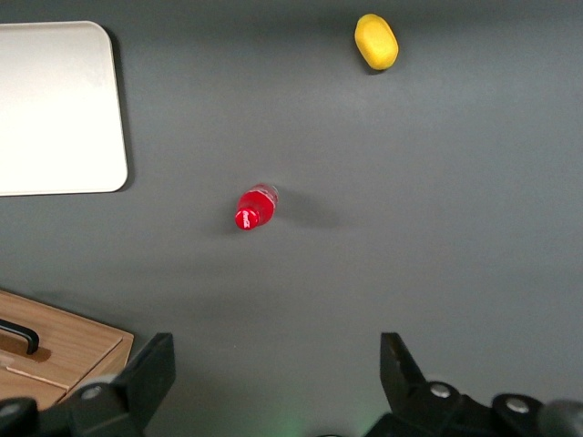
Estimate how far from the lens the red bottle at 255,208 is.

0.438 m

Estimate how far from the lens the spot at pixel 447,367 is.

0.665 m

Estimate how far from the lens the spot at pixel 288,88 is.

0.570 m

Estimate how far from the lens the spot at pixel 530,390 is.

0.674 m

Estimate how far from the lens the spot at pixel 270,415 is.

0.688 m

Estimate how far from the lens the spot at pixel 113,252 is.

0.625 m

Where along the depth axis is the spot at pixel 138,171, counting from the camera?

0.597 m

